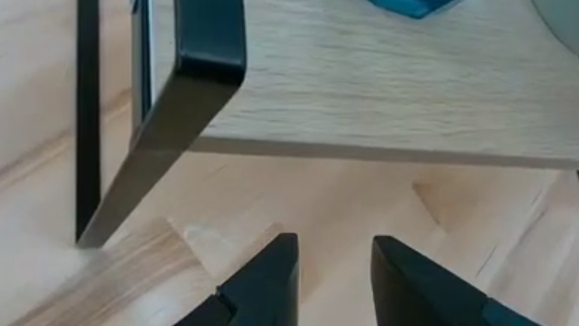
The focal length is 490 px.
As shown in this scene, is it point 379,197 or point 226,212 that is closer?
point 226,212

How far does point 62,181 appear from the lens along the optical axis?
22.3 cm

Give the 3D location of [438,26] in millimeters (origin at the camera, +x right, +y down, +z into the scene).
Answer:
(46, -42, 149)

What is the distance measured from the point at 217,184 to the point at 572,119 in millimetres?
166

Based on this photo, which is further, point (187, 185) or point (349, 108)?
point (187, 185)

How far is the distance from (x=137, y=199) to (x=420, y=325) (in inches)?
3.58

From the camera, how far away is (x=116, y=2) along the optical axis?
0.26 meters

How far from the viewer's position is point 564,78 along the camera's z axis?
175mm

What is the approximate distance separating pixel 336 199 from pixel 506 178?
159mm

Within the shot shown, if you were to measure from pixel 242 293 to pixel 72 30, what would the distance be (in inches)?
8.52

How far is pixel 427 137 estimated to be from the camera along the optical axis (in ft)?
0.44

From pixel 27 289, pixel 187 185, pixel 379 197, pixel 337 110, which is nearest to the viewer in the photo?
pixel 337 110

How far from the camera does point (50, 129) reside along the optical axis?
227mm

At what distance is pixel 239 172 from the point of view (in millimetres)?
266

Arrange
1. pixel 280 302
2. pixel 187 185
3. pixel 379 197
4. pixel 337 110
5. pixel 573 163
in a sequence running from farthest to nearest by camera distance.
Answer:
1. pixel 379 197
2. pixel 187 185
3. pixel 573 163
4. pixel 337 110
5. pixel 280 302

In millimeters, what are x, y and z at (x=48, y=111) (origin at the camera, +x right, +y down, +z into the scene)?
(-113, -24, 229)

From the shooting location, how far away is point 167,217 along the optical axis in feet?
0.79

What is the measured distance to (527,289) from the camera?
34.6cm

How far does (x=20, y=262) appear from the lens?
20.7 cm

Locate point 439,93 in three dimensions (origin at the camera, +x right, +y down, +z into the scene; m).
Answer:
(0.044, -0.020, 0.141)

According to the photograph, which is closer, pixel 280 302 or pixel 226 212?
pixel 280 302

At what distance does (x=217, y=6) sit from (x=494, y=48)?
0.383 feet
